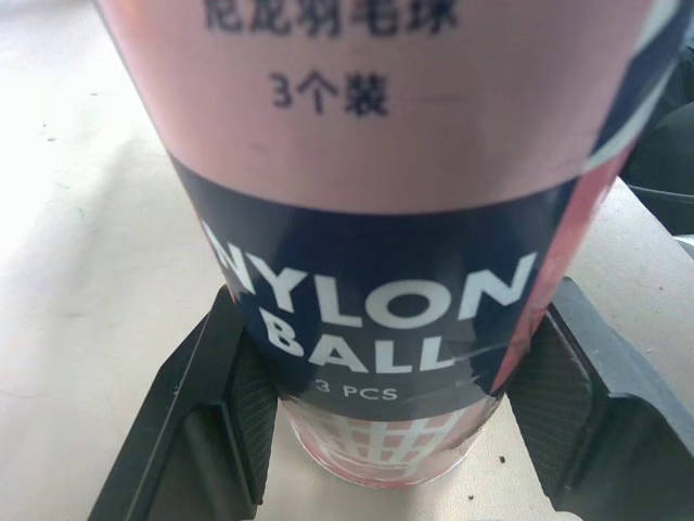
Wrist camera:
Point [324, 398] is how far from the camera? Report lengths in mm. 64 mm
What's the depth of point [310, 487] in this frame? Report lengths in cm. 9.0 cm
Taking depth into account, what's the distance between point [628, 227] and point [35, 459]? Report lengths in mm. 180 mm
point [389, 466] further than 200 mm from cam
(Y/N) N
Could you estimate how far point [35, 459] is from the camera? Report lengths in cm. 9.8 cm
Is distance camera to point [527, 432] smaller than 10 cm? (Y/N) Y
